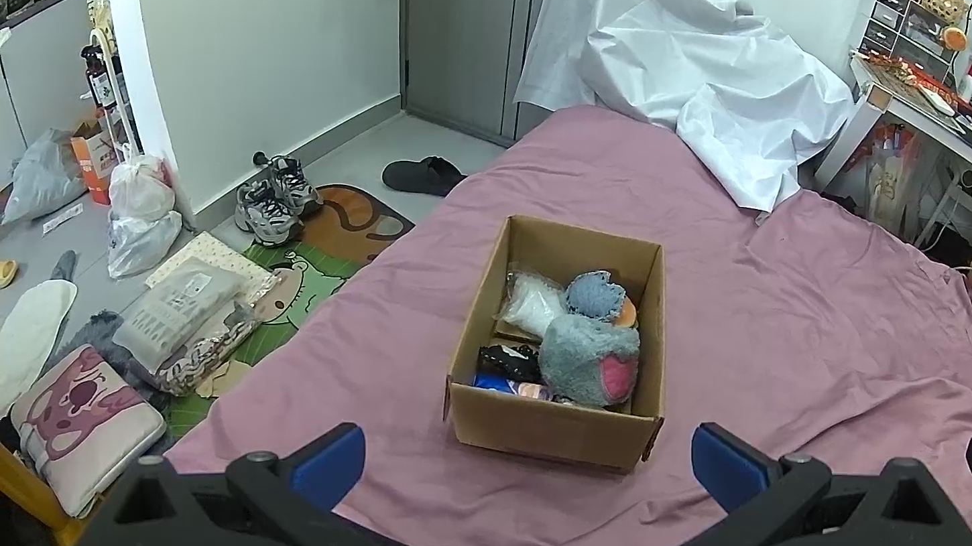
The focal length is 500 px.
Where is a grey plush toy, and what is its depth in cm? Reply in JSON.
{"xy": [590, 358], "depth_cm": 37.9}
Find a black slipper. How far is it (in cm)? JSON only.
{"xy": [434, 177], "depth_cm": 135.9}
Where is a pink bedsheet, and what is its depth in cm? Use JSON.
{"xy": [813, 334], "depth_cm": 51.4}
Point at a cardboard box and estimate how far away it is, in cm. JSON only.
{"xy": [616, 437], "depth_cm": 34.7}
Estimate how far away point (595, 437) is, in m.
0.354
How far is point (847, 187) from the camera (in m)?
1.119
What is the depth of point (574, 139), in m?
0.765
